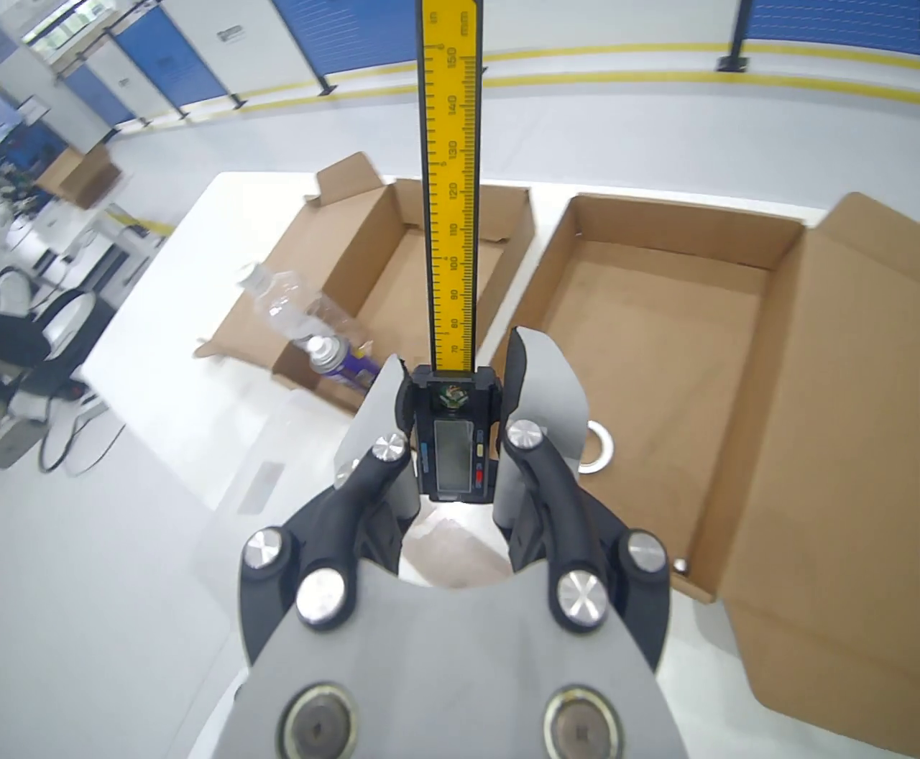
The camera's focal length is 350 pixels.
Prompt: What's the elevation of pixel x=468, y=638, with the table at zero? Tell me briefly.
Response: It's 290 mm up.

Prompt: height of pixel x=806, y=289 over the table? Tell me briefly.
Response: It's 68 mm up.

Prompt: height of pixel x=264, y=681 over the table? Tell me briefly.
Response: It's 303 mm up.

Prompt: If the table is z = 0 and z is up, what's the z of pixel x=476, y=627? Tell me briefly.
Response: Its height is 289 mm.

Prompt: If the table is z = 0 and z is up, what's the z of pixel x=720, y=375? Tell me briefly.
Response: Its height is 0 mm.

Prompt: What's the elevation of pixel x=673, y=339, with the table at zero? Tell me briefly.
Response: Its height is 0 mm.

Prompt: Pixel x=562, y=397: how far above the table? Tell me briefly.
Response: It's 263 mm up.

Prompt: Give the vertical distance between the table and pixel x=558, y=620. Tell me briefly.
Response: Its height is 285 mm.

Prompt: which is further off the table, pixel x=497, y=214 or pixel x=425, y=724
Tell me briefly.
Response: It's pixel x=425, y=724.

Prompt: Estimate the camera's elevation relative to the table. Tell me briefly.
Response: It's 354 mm up.

